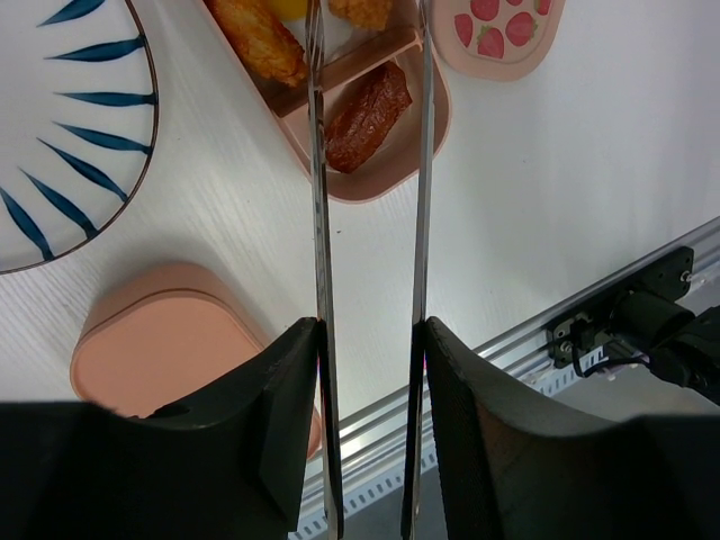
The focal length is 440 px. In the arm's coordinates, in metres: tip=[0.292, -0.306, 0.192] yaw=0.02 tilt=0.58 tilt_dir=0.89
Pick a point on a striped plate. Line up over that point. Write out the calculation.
Striped plate: pixel (79, 84)
Spot straight below the gripper: (270, 197)
Offset right in the picture ≈ -0.094 m
Offset up in the picture ≈ 0.075 m
Picture right, in the arm's axes = (cos(yaw), sin(yaw)) = (cos(0.02), sin(0.02)) = (1.000, 0.020)
Picture up, in the arm's axes = (-sin(yaw), cos(yaw)) = (-0.020, 1.000)
Move = offset right × picture right + offset up × picture up = -0.094 × (1.000, 0.020) + 0.075 × (-0.020, 1.000) = (-0.096, 0.073) m
New position = tip + move = (0.292, -0.306) + (-0.096, 0.073) = (0.196, -0.233) m
Length of the move = √((-0.096)² + 0.073²) = 0.121 m
Lined up before the move (within 0.02 m)? 0.121 ≥ 0.02, so no
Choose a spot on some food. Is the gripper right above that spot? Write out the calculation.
Food: pixel (358, 129)
Spot straight below the gripper: (270, 197)
Offset right in the picture ≈ 0.057 m
Offset up in the picture ≈ 0.043 m
Picture right, in the arm's axes = (cos(yaw), sin(yaw)) = (cos(0.02), sin(0.02)) = (1.000, 0.020)
Picture up, in the arm's axes = (-sin(yaw), cos(yaw)) = (-0.020, 1.000)
Move = offset right × picture right + offset up × picture up = 0.057 × (1.000, 0.020) + 0.043 × (-0.020, 1.000) = (0.056, 0.044) m
New position = tip + move = (0.292, -0.306) + (0.056, 0.044) = (0.348, -0.262) m
Length of the move = √(0.056² + 0.044²) = 0.071 m
Lined up (within 0.02 m)? 0.071 ≥ 0.02, so no
